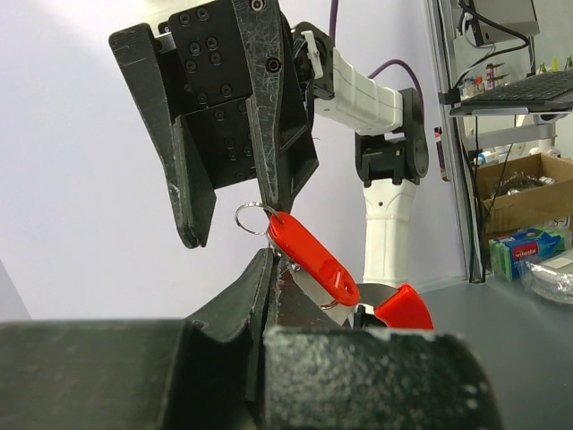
The distance between the lens and the spot at (43, 309) is 84.6 centimetres.
The spot at (335, 251) sits deeper in the scene than the spot at (264, 95), by 63.2 centimetres.
The spot at (130, 239) sits 79.8 centimetres from the camera.
The range from the camera to the spot at (38, 108) is 71.8 centimetres.
The spot at (422, 40) is at a depth of 67.4 centimetres.
Measured from the camera, the spot at (17, 184) is 76.1 centimetres away.
The actual distance between the spot at (43, 309) and the spot at (17, 184) is close to 30.8 centimetres.
A straight line from the spot at (264, 95) to the spot at (335, 251) would be 65.9 centimetres long.
